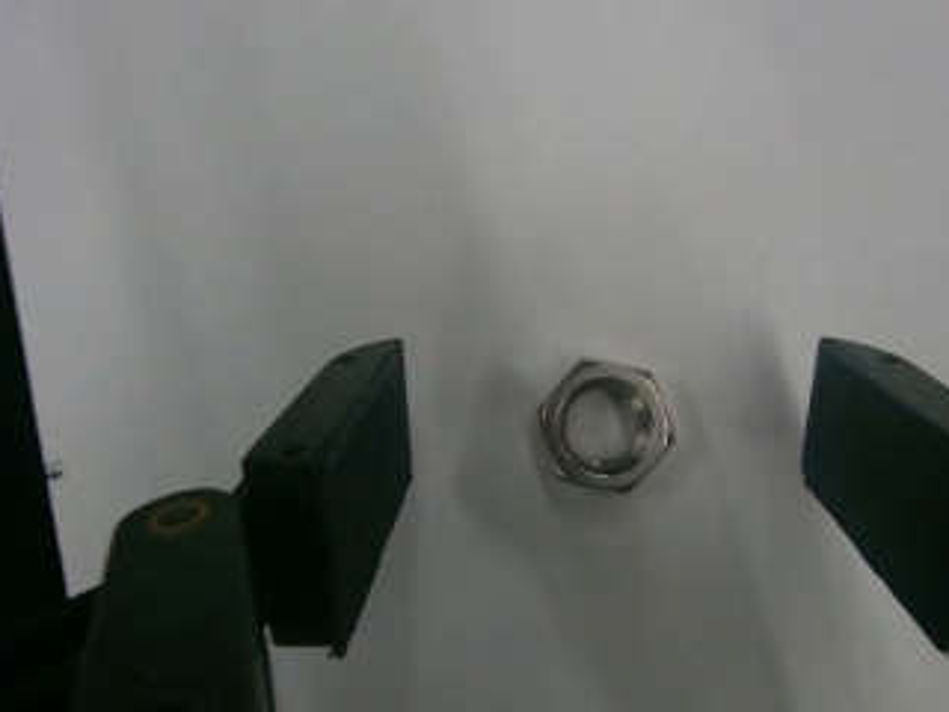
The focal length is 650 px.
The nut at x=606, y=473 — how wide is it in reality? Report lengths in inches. about 0.8 inches
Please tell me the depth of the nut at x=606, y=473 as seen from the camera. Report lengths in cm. about 10.6 centimetres
